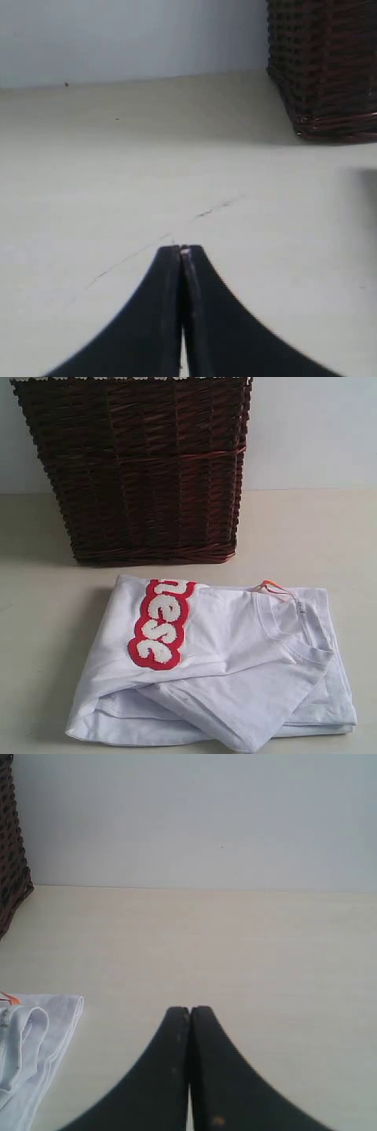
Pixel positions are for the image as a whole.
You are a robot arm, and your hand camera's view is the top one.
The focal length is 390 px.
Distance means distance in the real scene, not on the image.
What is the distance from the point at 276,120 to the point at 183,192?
0.189 metres

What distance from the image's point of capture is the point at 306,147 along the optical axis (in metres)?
0.463

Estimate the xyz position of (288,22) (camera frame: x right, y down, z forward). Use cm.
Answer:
(11.9, -19.7, 45.8)

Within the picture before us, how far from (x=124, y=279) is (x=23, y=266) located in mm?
98

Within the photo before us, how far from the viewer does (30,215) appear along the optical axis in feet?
1.328

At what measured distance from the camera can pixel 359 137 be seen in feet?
1.500

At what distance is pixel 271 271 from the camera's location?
1.069ft

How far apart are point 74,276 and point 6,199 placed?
0.508 feet

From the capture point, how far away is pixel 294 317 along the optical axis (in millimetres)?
291

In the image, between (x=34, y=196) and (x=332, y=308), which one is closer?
(x=332, y=308)

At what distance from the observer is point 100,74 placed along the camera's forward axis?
2.178ft

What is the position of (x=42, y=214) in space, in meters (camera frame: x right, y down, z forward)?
(-0.154, 0.028, 0.405)

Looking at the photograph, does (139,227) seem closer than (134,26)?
Yes

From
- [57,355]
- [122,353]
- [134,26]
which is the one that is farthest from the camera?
[134,26]

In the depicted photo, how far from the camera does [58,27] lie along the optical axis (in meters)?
0.612

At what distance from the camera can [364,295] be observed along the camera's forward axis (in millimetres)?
302

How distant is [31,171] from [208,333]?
44.5 centimetres
